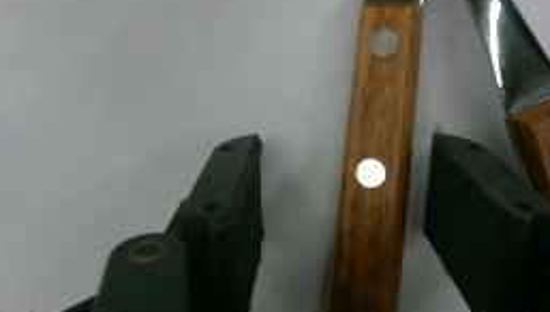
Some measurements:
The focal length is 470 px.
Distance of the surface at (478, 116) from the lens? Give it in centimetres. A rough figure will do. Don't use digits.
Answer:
eleven centimetres
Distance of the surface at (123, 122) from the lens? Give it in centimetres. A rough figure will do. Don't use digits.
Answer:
eleven centimetres
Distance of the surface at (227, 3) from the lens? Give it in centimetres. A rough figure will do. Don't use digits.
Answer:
eleven centimetres
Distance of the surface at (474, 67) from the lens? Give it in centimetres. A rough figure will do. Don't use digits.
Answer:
eleven centimetres
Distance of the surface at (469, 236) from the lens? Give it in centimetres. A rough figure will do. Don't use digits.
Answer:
eight centimetres
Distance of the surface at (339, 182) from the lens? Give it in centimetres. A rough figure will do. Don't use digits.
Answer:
eleven centimetres
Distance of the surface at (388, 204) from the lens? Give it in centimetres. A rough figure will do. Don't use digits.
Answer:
nine centimetres
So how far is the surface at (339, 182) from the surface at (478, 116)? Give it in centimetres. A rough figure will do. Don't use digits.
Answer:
four centimetres
